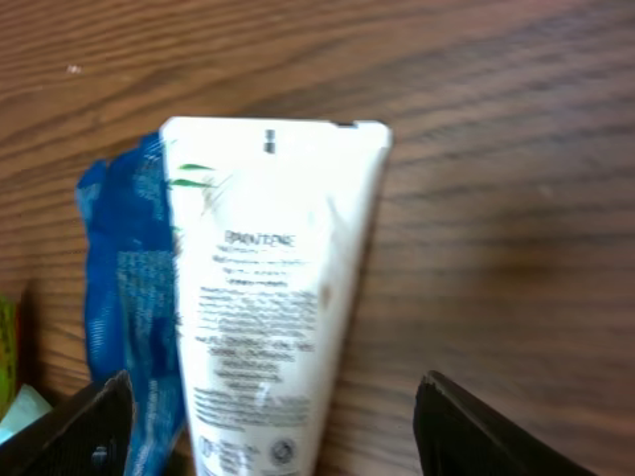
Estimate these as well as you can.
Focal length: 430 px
> How far in front of the tool tip does the white tube sit along the gripper's axis, ignoring sideways offset, in centimetres? No need to be exact. Return JSON.
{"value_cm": 6}
> Which way is the blue wrapper from the fingertips, left or right, and how far, in centimetres? No need to be exact. Return JSON. Positive means right.
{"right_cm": -6}
> Question for the scene: gripper goes 6 centimeters ahead in its facing direction — is the blue wrapper still beyond it? Return JSON.
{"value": true}
